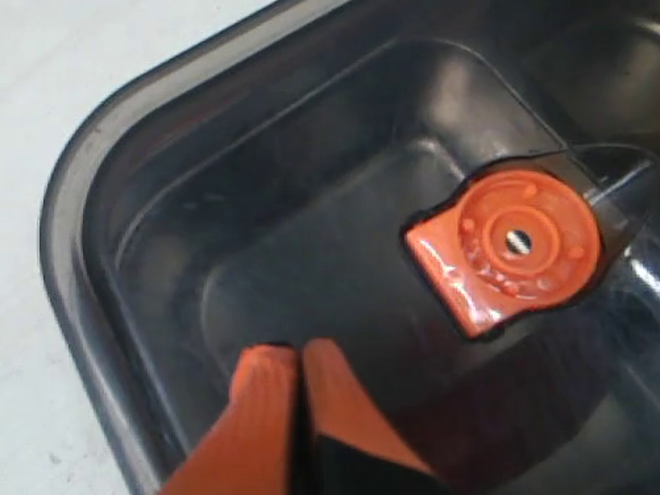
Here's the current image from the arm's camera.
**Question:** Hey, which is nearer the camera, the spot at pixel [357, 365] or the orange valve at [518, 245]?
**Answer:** the orange valve at [518, 245]

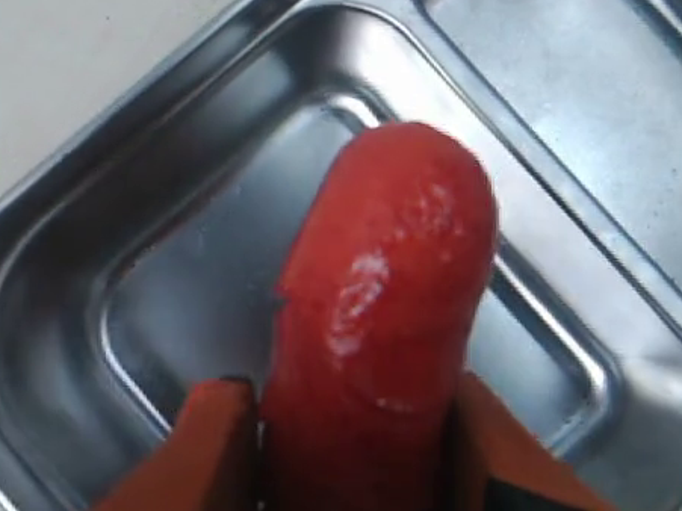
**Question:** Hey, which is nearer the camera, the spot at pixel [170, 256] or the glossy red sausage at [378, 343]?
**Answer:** the glossy red sausage at [378, 343]

